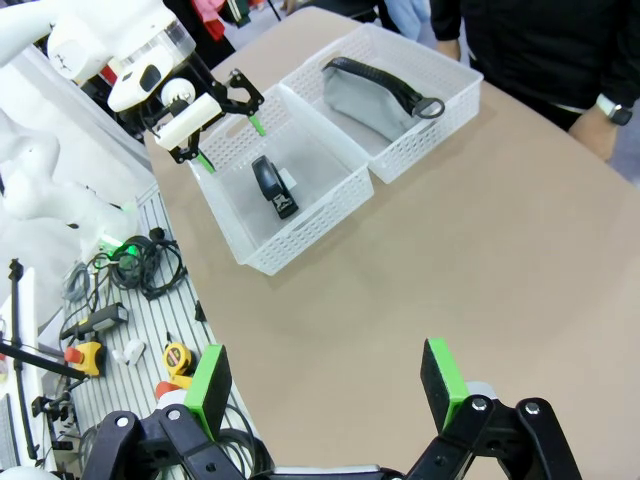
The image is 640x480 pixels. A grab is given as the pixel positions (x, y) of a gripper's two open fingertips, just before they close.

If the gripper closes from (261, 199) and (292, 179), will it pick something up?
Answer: Yes

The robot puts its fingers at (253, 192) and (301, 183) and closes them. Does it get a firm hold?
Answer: Yes

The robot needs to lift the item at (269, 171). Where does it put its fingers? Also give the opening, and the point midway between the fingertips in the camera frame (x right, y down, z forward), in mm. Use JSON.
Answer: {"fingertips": [[257, 187], [295, 189]], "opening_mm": 73, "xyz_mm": [-70, -94, 566]}

